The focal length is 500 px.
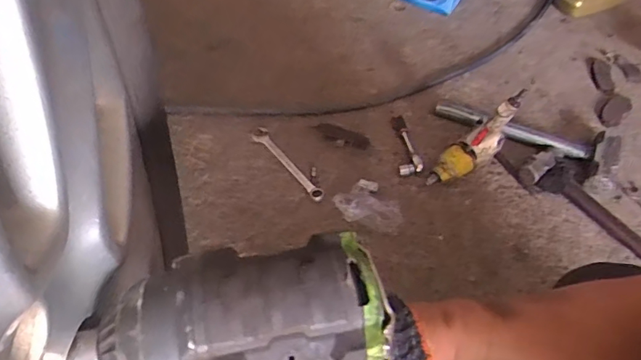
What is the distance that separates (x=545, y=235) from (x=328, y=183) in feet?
1.370

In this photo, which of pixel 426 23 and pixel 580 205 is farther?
pixel 426 23

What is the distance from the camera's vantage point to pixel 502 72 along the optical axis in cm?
115.4

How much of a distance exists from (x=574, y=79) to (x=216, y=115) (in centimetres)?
82.8

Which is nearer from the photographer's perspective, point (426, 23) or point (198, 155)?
point (198, 155)

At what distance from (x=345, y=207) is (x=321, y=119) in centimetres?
23.3

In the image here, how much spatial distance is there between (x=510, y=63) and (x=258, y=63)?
59.4cm

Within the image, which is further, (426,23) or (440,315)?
(426,23)

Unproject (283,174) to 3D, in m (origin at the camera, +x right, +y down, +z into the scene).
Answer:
(-0.074, -0.011, 1.004)

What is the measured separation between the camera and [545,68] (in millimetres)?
1169

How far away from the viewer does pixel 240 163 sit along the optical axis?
1.023m

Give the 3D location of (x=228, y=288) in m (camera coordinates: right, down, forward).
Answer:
(-0.036, 0.043, 0.196)

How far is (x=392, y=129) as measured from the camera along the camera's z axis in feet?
3.483

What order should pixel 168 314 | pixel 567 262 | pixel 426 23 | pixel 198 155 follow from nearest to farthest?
pixel 168 314 → pixel 567 262 → pixel 198 155 → pixel 426 23

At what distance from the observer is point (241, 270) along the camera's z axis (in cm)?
20.3

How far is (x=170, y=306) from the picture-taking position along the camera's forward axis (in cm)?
19.2

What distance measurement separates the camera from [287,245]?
0.914 m

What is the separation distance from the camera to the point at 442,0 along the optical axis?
129.6cm

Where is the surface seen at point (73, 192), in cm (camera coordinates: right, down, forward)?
(-9.4, 0.5, 18.9)

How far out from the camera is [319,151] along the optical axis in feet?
3.351

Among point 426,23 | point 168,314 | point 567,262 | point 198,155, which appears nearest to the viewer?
point 168,314

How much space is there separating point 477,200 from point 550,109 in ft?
1.040

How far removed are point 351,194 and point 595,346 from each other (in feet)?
2.030
